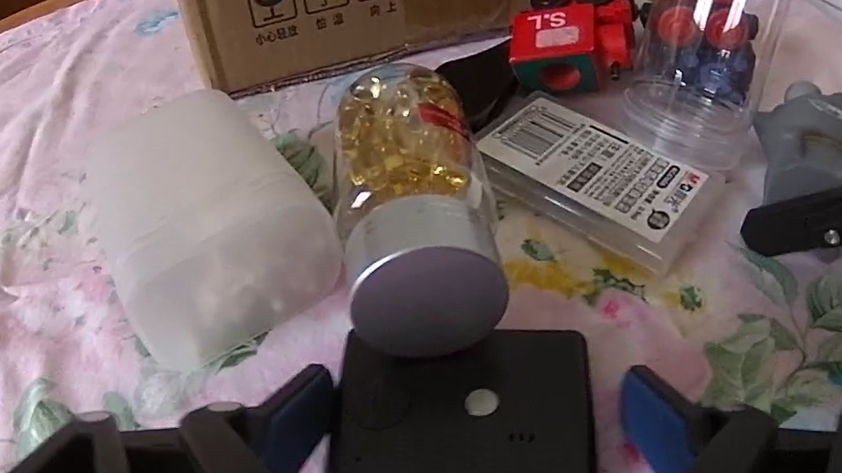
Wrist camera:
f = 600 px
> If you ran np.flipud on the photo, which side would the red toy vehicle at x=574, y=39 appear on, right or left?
Right.
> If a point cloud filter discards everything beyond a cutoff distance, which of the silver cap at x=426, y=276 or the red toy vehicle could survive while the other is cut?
The silver cap.
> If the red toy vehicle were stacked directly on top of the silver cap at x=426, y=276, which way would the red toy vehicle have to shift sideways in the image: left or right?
Left.
